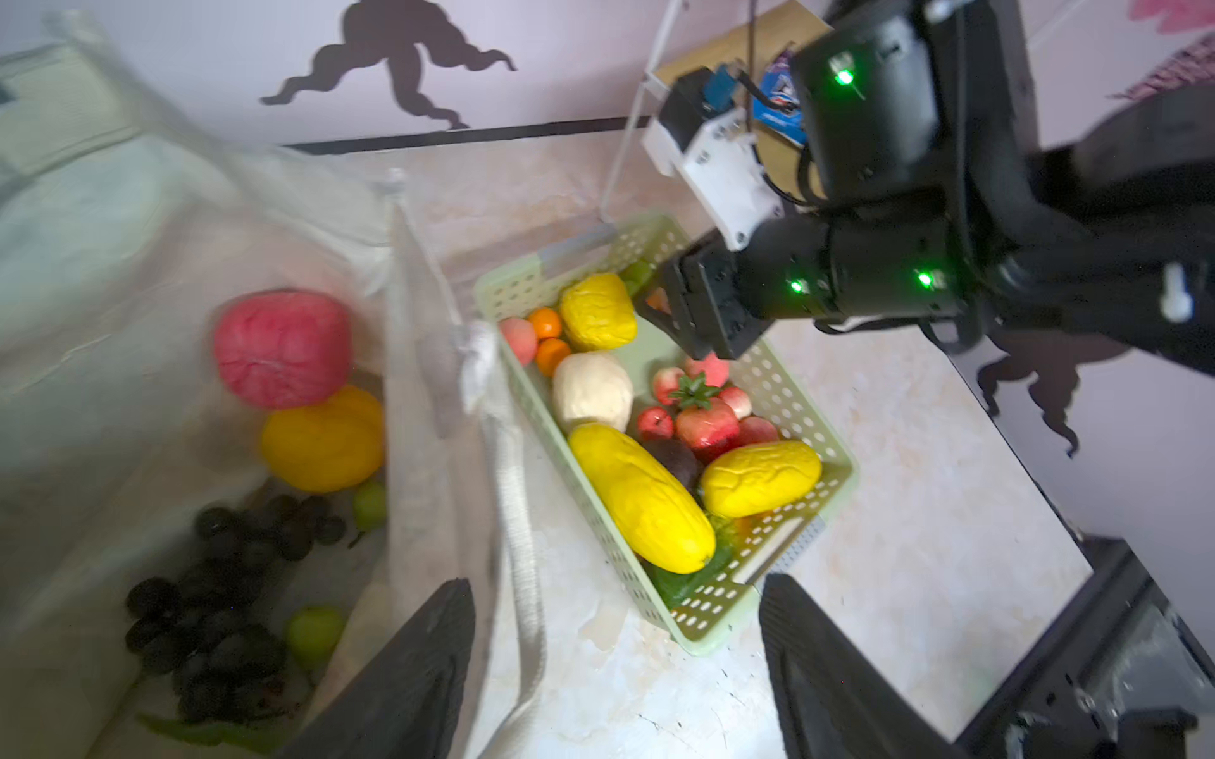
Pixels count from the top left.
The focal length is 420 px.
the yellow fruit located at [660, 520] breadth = 5 cm.
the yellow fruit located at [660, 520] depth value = 27 cm.
